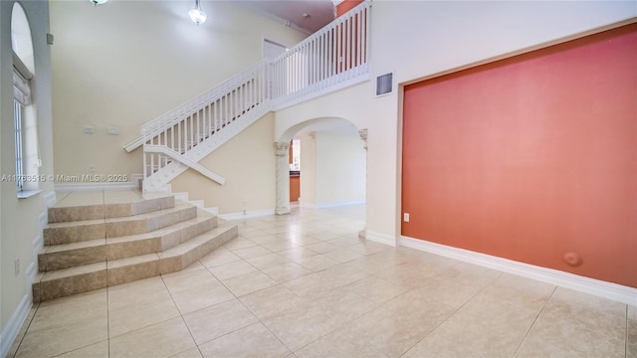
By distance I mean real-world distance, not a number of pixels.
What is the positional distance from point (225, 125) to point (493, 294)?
5.20m

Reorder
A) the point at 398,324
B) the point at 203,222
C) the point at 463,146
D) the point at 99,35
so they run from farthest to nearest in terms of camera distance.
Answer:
the point at 99,35 → the point at 203,222 → the point at 463,146 → the point at 398,324

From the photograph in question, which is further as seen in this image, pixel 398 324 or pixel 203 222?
pixel 203 222

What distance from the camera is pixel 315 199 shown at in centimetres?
714

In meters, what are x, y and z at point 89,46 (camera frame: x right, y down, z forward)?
(-4.10, -2.38, 4.52)

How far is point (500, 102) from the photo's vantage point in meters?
2.81

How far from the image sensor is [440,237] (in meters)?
3.34

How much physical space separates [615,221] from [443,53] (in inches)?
92.5

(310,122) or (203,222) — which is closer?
(203,222)

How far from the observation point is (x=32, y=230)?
2.12 meters

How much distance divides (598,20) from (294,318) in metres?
3.49

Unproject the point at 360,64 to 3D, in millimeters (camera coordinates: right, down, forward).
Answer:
(697, -1893, 4156)

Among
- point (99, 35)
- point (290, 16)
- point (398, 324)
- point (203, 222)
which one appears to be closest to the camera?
point (398, 324)

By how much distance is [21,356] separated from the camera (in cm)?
147

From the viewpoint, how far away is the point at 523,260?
2.70m

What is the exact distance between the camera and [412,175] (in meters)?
3.61

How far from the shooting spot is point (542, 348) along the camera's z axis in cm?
161

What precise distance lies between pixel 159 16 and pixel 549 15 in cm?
642

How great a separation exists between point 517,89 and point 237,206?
5.08 m

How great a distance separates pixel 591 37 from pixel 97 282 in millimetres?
5002

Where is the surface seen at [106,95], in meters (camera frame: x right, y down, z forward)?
(-3.96, -1.55, 4.70)

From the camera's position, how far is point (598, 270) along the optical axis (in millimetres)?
2275
